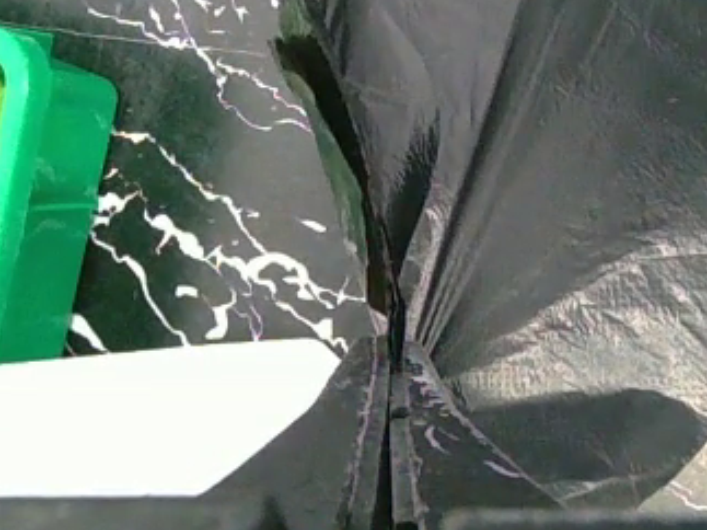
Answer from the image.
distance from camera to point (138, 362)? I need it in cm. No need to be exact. Roughly 27cm.
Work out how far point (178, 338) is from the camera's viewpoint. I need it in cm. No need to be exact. Roughly 37cm.
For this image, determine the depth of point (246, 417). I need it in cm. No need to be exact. Roughly 28cm.
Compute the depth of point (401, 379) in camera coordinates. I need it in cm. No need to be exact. Roughly 12cm.
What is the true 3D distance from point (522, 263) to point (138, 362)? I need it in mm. Roughly 121mm.
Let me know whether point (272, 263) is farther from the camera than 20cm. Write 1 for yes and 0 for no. 1
